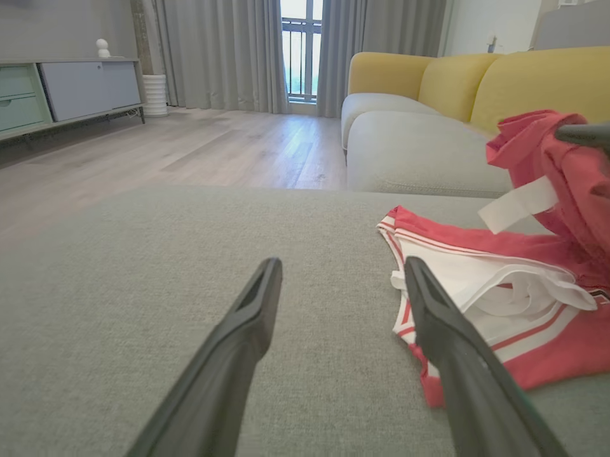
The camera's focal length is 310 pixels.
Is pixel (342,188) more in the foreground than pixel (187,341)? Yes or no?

no

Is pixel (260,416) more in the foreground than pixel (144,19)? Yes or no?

yes

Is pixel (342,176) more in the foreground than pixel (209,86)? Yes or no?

yes

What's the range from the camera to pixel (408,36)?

Looks like 10.5 feet.

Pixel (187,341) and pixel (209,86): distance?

It's about 13.1 feet.

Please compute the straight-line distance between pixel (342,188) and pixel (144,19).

Straight line: 8.9 feet.

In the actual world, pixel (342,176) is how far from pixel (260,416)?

They're about 5.4 feet apart.

